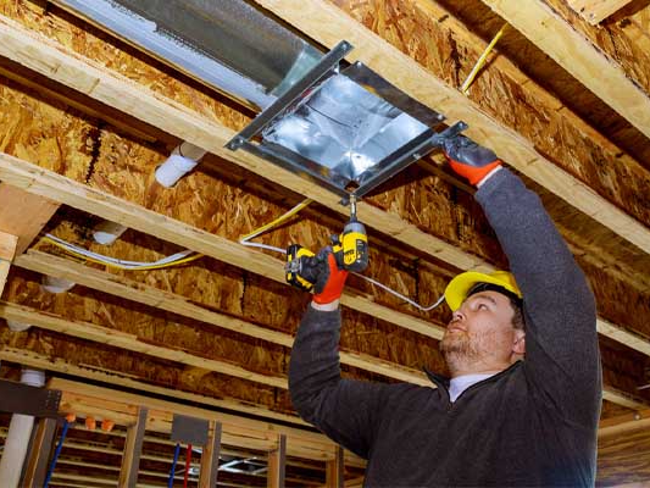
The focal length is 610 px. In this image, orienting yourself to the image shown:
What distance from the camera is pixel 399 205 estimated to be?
80.3 inches

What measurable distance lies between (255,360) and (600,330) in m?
1.69

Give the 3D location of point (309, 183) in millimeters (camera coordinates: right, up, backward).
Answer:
(-47, 181, -1819)

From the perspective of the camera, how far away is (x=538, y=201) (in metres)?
1.27

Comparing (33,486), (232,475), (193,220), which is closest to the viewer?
(193,220)

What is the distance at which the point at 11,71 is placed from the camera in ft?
5.97

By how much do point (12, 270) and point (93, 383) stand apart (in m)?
1.31

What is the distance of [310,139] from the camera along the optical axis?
1.65 meters

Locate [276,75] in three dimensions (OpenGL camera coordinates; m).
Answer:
(-0.11, 0.40, -1.42)

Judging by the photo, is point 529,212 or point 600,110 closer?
point 529,212

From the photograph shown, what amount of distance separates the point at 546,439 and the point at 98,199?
4.52 feet

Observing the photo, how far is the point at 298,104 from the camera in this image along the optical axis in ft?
4.94

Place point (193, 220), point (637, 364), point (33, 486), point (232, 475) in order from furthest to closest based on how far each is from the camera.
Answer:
point (232, 475) > point (637, 364) > point (33, 486) > point (193, 220)

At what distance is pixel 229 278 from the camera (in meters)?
2.57

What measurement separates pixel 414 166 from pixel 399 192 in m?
0.22

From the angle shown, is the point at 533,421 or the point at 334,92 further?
the point at 334,92

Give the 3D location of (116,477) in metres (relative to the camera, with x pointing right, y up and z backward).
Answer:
(-2.04, -2.29, -5.97)

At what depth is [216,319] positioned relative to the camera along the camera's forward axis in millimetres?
2496

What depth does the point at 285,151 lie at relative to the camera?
1.67 meters

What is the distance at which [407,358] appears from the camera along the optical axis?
316 cm

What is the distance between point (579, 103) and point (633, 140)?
0.35 metres

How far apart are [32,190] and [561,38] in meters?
1.51

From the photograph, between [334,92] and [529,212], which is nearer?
[529,212]
